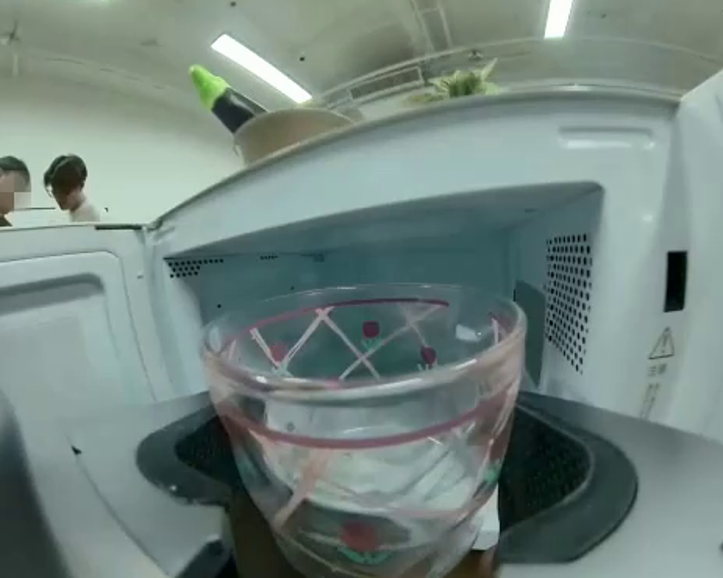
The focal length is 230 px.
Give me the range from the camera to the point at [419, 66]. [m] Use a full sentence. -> The range from the camera to the point at [419, 66] is 1.967 m.
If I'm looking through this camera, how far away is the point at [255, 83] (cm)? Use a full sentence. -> From the lens, the point at [255, 83] is about 231.4 cm away.
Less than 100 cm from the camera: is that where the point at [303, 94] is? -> No
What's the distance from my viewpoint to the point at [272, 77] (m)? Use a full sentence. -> The distance between the lens and the point at [272, 77] is 1.778 m.
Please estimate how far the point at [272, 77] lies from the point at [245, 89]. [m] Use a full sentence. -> The actual distance between the point at [272, 77] and the point at [245, 89] is close to 1.031 m.
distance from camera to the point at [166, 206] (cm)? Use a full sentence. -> From the viewpoint of this photo, the point at [166, 206] is 227.9 cm away.
